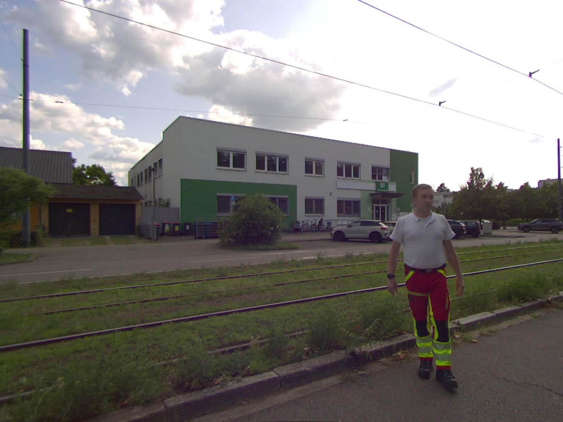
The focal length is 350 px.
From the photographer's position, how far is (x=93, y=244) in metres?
19.9

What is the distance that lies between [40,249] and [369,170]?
102ft

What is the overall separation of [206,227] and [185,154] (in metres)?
6.87

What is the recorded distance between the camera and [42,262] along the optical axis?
42.5 feet

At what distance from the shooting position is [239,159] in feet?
111

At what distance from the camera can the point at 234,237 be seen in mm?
19325

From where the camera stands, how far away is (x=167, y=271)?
8896 mm

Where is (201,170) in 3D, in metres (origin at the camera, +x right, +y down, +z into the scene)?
(-6.56, -3.24, 29.19)

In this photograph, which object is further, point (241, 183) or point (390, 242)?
point (241, 183)

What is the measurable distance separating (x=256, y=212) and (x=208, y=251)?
492 cm

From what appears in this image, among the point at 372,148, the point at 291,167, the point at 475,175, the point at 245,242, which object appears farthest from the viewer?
the point at 475,175

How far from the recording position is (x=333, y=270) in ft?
30.1

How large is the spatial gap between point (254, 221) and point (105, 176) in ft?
103

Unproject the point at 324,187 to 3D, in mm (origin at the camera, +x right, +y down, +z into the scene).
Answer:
(4493, -2304, 35601)

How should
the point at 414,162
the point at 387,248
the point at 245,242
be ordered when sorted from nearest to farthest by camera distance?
the point at 387,248, the point at 245,242, the point at 414,162

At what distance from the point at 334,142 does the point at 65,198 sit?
24.2 m

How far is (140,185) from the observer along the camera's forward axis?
44.3 m

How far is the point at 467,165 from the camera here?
151ft

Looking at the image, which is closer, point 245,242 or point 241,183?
point 245,242

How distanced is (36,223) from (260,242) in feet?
44.6

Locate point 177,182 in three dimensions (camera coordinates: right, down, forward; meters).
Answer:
(-8.31, -2.19, 28.49)

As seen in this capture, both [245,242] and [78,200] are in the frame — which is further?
[78,200]

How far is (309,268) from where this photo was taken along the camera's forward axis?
9.59 m
